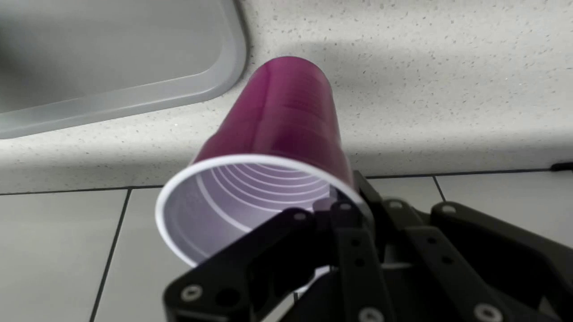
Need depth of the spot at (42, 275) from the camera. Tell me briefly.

13.8 inches, roughly.

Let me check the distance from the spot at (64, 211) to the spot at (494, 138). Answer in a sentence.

The distance is about 21.1 inches.

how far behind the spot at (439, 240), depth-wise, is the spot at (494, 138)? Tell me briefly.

About 12.0 inches.

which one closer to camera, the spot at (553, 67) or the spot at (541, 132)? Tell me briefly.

the spot at (553, 67)

